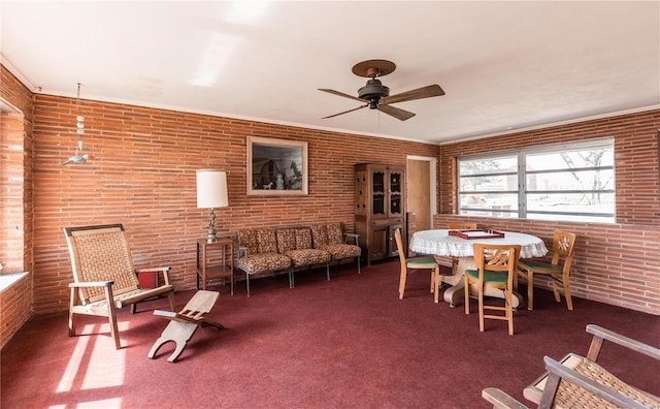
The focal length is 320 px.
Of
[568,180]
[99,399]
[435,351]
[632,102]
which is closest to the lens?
[99,399]

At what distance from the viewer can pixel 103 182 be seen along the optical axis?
3.90 metres

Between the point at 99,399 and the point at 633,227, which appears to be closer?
the point at 99,399

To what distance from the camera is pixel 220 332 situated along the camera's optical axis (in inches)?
121

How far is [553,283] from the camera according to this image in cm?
386

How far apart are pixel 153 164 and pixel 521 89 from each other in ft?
15.4

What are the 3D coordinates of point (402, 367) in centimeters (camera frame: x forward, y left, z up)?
(243, -56, -125)

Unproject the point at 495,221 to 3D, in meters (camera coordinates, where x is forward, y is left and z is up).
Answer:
(4.99, -2.61, -0.27)

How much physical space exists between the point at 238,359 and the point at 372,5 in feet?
9.12

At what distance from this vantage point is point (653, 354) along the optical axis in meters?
1.47

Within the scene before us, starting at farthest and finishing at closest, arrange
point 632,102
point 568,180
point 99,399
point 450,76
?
point 568,180 > point 632,102 > point 450,76 > point 99,399

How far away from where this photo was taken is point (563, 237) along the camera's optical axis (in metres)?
3.88

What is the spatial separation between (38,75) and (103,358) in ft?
9.28

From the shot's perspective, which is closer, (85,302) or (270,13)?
(270,13)

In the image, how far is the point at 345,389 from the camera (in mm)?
2162

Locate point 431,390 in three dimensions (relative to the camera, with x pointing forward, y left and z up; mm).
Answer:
(2141, -686, -1258)

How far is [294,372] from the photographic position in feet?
7.80

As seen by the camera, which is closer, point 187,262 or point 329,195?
point 187,262

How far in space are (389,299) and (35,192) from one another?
427cm

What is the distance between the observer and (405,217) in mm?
6504

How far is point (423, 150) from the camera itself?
7203mm

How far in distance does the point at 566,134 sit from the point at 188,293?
21.1ft

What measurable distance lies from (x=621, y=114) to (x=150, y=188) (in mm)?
6792
